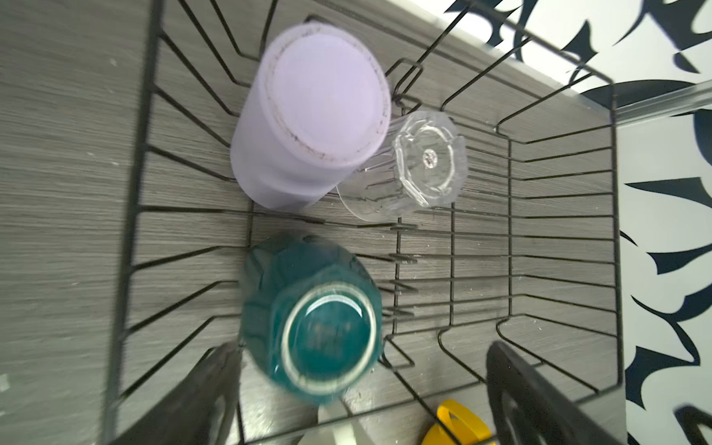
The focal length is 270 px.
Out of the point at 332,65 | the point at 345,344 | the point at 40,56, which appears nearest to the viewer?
the point at 332,65

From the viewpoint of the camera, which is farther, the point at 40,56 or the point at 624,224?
the point at 624,224

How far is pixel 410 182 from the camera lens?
189 mm

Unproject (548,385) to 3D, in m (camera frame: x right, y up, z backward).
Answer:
(0.051, -0.040, -0.074)

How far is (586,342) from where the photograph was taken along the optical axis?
494 millimetres

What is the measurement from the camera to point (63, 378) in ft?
0.645

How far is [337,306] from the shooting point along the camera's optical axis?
0.437ft

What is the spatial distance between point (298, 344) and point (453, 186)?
0.149 metres

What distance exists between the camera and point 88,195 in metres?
0.199

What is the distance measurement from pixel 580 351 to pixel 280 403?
0.517 meters

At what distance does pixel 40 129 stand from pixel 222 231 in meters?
0.132

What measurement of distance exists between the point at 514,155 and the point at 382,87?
0.373 metres

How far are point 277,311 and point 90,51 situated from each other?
236 mm

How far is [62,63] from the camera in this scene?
19.2cm

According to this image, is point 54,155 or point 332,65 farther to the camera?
point 54,155

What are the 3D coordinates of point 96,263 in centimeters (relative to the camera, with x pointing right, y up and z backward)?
(-18.7, -2.7, -20.2)

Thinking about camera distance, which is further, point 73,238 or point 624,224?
point 624,224

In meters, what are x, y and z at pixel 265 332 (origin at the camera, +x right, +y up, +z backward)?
(-0.040, -0.045, -0.126)

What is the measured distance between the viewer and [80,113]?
196mm

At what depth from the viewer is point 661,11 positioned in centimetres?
35.2

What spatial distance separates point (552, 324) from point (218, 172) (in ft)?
1.726

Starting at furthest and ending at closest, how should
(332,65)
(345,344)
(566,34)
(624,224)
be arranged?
(624,224) → (566,34) → (345,344) → (332,65)

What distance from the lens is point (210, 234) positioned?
0.766ft
